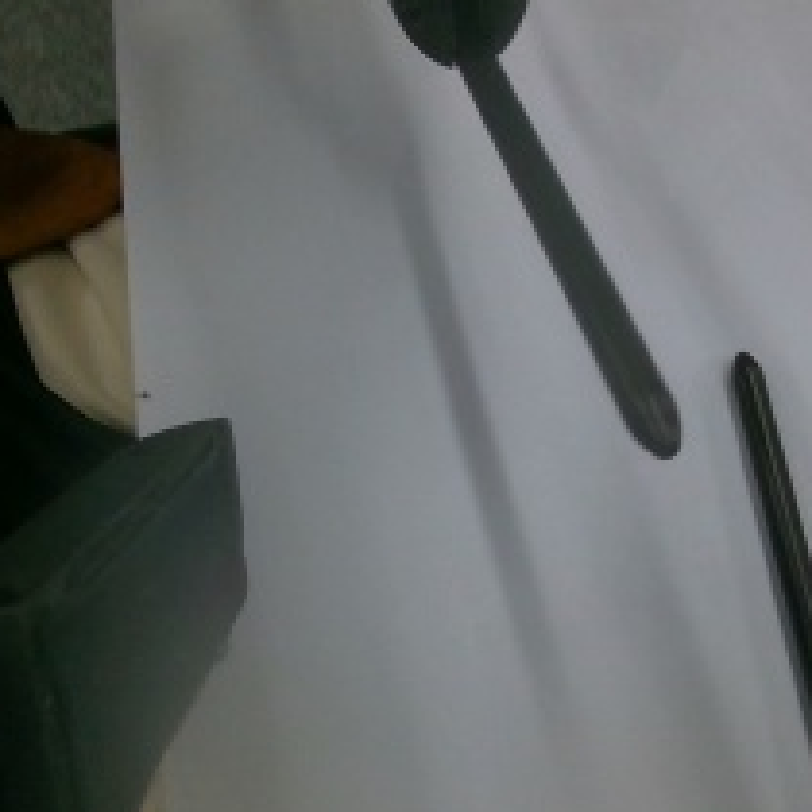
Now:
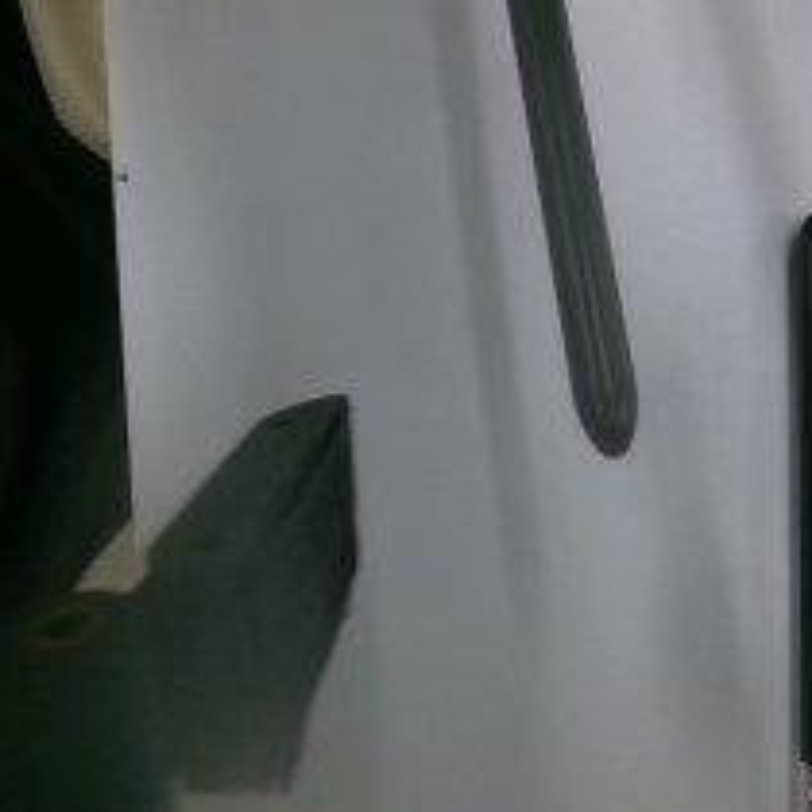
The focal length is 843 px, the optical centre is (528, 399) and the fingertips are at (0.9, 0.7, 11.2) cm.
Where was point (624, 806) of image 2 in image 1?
out of view
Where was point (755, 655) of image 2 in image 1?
[744, 737]
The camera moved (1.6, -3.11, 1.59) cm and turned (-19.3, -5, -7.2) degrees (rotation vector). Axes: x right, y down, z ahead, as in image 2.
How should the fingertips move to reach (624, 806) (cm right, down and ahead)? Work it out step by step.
Same point in image 1: out of view, so can't triangulate
Depth: about 16.3 cm
Right of the camera = (x - centre x) * depth / focal length = (624 - 528) * 16.3 / 843 = 1.9 cm
Down from the camera = (y - centre y) * depth / focal length = (806 - 399) * 16.3 / 843 = 7.9 cm
Offset = (right, down, depth) - fingertips = (1.9, 7.9, 16.3) - (0.9, 0.7, 11.2) = (1.0, 7.2, 5.1) cm
Between the fingers? no
